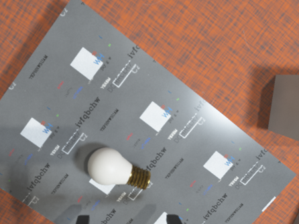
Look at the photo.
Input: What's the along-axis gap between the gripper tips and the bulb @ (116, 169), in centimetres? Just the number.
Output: 0.6
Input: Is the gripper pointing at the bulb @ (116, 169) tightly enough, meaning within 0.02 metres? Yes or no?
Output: no
